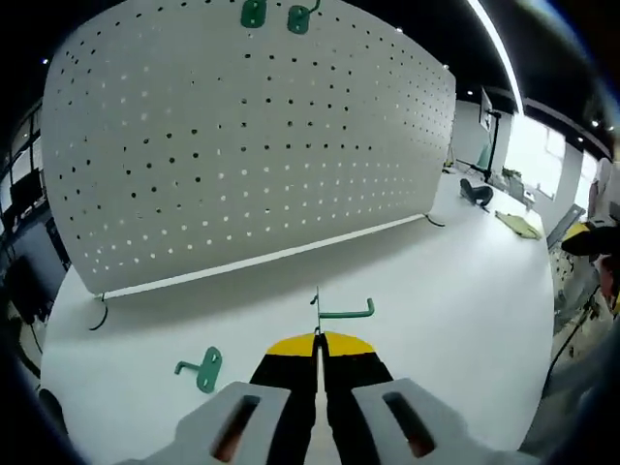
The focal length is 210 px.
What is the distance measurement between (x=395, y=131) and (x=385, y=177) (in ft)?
0.272

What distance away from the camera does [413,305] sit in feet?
0.743

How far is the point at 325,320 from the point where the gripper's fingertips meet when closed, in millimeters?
92

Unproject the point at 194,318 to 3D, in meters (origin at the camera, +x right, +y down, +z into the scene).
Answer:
(-0.133, 0.089, 0.185)

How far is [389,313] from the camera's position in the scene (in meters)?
0.216

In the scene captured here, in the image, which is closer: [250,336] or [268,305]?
[250,336]

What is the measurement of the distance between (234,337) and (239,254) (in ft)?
0.373

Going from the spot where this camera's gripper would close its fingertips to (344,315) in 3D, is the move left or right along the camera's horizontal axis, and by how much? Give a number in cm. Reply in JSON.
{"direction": "right", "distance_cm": 3.5}

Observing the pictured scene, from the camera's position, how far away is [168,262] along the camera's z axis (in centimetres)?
20.5

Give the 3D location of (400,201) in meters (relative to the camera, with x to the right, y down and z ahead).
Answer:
(0.171, -0.073, 0.379)

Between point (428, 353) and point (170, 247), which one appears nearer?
point (428, 353)

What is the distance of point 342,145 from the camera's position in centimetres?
25.3

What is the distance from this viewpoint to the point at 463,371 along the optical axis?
0.140m

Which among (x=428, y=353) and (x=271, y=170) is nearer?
(x=428, y=353)

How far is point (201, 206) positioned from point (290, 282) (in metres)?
0.139

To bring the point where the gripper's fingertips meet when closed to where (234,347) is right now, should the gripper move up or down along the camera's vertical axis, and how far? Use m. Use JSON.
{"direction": "down", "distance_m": 0.055}

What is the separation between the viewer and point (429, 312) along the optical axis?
215mm

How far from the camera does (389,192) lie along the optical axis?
1.144 ft

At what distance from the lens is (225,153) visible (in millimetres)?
185

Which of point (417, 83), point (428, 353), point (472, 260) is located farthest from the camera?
point (472, 260)

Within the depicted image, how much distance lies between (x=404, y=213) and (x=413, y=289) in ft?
0.685

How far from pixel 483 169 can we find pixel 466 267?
6.119 ft

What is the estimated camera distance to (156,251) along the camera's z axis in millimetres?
191

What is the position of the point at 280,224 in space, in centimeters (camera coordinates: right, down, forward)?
(-4.5, -1.7, 26.6)

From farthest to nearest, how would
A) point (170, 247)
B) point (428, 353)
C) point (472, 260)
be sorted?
point (472, 260), point (170, 247), point (428, 353)

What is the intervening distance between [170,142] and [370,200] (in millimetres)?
299

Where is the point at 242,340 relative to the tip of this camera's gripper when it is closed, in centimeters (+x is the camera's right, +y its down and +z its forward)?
(-6.8, 5.1, 5.0)
